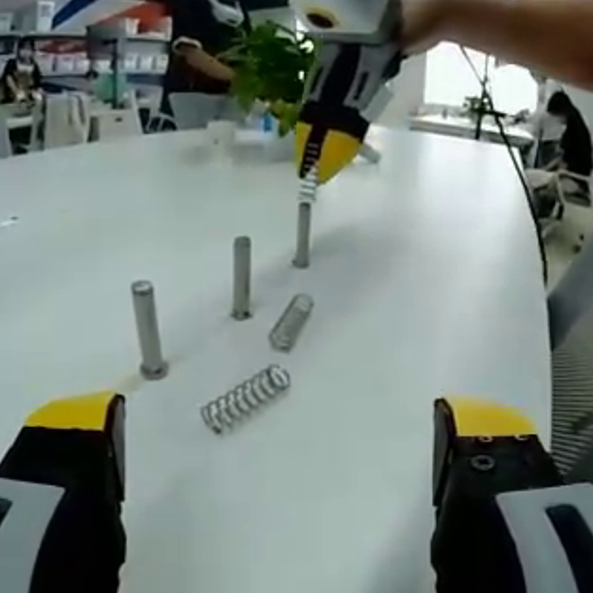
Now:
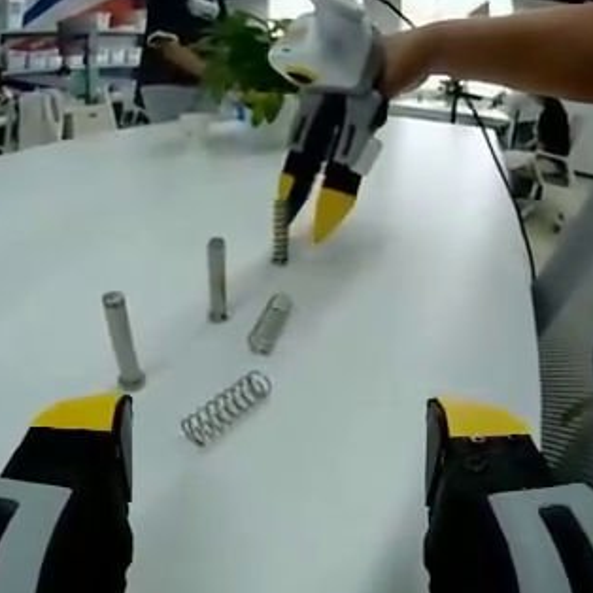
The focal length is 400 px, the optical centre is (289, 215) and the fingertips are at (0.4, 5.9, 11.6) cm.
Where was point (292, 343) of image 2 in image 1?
[311, 341]
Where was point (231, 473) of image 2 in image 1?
[247, 464]
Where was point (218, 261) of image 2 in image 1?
[243, 259]
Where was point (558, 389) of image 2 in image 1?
[569, 399]
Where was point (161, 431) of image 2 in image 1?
[180, 418]
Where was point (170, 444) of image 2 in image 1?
[189, 431]
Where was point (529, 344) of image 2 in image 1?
[542, 352]
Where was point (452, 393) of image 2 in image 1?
[460, 392]
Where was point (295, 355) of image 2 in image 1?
[314, 353]
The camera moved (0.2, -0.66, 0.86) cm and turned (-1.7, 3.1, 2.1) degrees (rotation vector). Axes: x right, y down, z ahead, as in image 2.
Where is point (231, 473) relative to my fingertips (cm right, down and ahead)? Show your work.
In image 1: (247, 464)
Lens distortion: too large to triangulate
Depth ≈ 14.9 cm
Right of the camera ≈ -2.6 cm
Down from the camera ≈ 11.4 cm
From the fingertips = (right, down, depth) - fingertips = (-2.6, 11.4, 14.9) - (0.4, 5.9, 11.6) = (-3.0, 5.5, 3.3) cm
Between the fingers? no
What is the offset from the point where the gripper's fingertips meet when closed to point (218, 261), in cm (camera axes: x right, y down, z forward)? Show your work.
In image 1: (243, 259)
Lens distortion: small
With the camera's turn undone = (243, 259) rotated by (1.7, -3.1, -2.1) degrees = (223, 249)
Shift in y = 249 - 261 = -12 px
Pixels from centre = 249 - 215 = 34 px
Depth = (focal length · move down - pixels from centre · move ahead) / shift = (400 · (-0.66) - 34 · 0.86) / (-12) = (-264 - 29.24) / (-12) = -293.24 / (-12) = 24.4 cm
Right of the camera = (x - centre x) · depth / focal length = (218 - 289) · 24.4 / 400 = -4.3 cm
Down from the camera = (y - centre y) · depth / focal length = (261 - 215) · 24.4 / 400 = 2.8 cm
From the fingertips = (right, down, depth) - fingertips = (-4.3, 2.8, 24.4) - (0.4, 5.9, 11.6) = (-4.7, -3.1, 12.8) cm
Between the fingers? no
